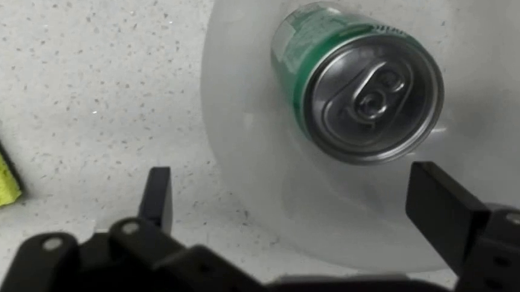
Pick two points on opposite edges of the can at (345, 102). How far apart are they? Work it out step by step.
Physical size ~ 5.8 cm
Edges: (325, 151), (378, 22)
Apparent size = sqrt((378 - 325)**2 + (151 - 22)**2) = 139 px
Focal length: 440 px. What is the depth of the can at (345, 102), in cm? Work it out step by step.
Distance = focal length * physical size / apparent size = 440 * 5.8 / 139 = 18.4 cm
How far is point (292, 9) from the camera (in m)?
0.259
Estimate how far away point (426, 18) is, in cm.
26.4
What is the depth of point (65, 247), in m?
0.107
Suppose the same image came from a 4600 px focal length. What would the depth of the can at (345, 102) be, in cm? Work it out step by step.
Distance = focal length * physical size / apparent size = 4600 * 5.8 / 139 = 191.9 cm
